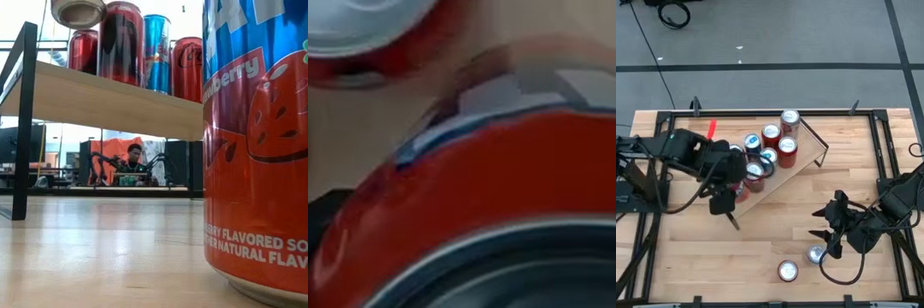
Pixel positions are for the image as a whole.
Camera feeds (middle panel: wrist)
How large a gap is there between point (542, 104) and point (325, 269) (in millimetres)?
30

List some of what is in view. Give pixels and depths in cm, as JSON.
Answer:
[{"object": "red can", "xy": [582, 275], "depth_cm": 6.3}]

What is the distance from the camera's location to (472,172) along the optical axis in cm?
6.9

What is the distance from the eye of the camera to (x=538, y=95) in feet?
0.27

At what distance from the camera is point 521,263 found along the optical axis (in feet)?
0.21

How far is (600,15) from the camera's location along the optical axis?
39.6 centimetres

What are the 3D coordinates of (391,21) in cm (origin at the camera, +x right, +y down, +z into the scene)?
(-1.4, -2.8, 13.8)

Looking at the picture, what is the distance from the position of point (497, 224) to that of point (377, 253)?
13 millimetres

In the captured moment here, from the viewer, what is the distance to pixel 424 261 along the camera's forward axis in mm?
63

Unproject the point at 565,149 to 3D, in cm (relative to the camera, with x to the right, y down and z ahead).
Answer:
(1.1, 0.0, 6.9)

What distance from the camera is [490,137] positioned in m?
0.07

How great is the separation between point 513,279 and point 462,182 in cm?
1.1

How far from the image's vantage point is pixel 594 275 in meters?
0.06

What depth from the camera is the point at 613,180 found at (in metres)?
0.07
